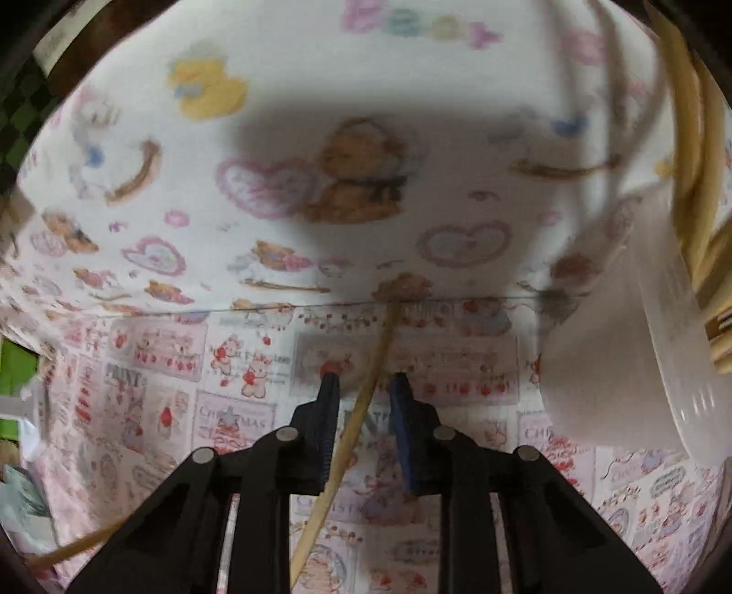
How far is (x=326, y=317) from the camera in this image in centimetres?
14.7

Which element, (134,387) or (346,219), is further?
(134,387)

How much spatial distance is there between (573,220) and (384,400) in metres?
0.11

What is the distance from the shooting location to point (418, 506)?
0.349 feet

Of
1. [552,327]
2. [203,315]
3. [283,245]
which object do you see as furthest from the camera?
[203,315]

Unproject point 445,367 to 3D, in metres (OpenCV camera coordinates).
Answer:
(0.040, 0.029, 0.131)

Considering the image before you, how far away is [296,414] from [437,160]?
3.64 inches

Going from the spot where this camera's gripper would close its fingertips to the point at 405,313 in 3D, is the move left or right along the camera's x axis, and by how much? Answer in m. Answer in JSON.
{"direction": "right", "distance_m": 0.020}

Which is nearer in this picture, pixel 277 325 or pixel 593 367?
pixel 593 367

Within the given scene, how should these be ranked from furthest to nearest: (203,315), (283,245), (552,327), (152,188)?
(203,315), (552,327), (283,245), (152,188)

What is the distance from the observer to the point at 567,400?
0.10 m

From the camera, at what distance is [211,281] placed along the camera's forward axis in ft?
0.40

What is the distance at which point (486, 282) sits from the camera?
0.12m

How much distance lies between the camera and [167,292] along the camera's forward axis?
0.13 m

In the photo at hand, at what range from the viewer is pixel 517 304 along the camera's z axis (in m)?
0.14

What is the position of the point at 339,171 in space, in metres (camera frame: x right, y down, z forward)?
(-0.006, -0.035, 0.066)

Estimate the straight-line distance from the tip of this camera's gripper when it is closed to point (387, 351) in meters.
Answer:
0.02

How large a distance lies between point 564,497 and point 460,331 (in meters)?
0.10

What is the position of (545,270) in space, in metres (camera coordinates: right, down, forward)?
(0.087, -0.018, 0.113)

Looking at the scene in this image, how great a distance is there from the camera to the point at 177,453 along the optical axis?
0.409 ft

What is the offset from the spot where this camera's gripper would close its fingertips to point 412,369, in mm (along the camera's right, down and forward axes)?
(23, -7, 3)

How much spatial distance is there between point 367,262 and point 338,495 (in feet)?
0.36

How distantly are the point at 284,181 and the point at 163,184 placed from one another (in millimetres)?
38

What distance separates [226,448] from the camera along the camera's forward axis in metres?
0.12

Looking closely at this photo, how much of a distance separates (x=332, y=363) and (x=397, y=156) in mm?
103

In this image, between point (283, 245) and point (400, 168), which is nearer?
point (400, 168)

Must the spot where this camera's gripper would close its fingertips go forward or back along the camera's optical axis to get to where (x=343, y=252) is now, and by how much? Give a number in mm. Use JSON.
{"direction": "back", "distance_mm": 26}
